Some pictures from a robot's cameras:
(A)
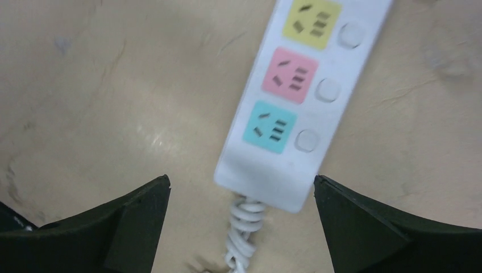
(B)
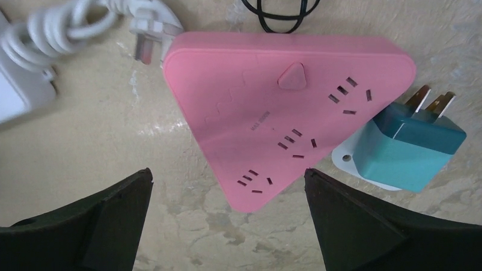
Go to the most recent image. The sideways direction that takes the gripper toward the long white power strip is left.
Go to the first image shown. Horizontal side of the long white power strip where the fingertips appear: left
